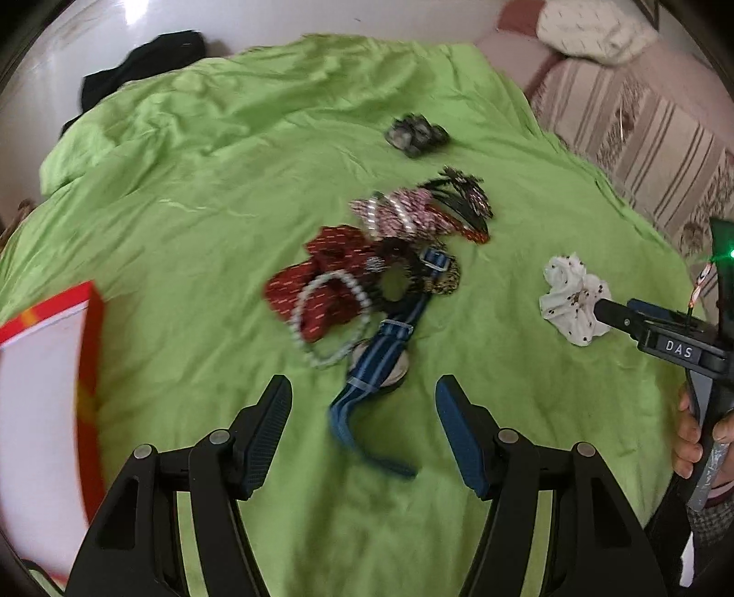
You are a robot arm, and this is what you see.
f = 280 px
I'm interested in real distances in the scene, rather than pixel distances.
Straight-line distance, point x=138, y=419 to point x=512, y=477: 214 mm.
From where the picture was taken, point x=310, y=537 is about 110 mm away.
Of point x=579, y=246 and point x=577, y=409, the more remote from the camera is point x=579, y=246.
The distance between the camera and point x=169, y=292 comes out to 204 mm.
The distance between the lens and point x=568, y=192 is 355 mm.
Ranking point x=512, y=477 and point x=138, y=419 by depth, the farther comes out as point x=138, y=419.
